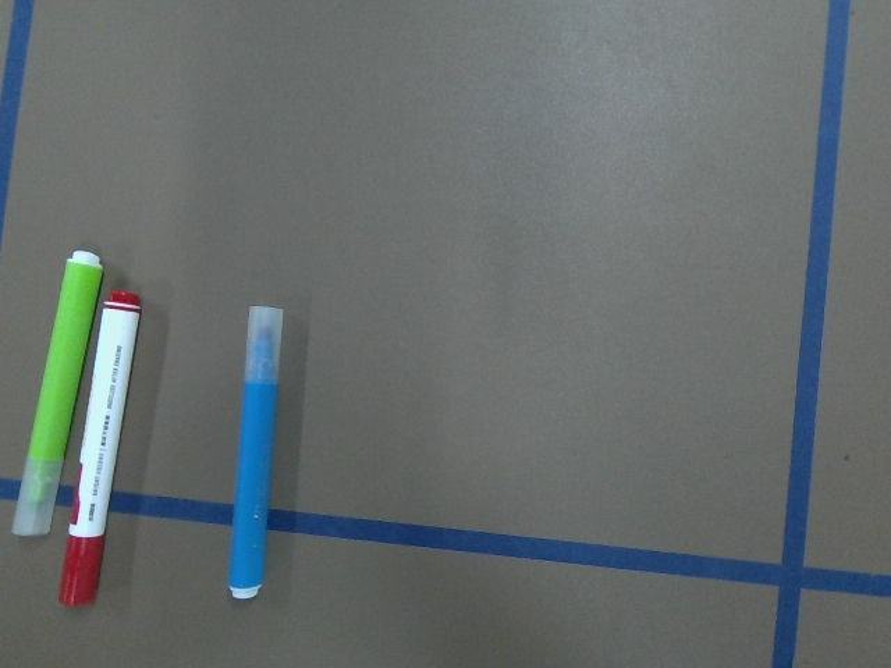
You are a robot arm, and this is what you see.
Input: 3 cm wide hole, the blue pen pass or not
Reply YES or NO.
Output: YES
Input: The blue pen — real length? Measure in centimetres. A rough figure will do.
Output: 13
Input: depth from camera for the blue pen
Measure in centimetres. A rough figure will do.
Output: 30
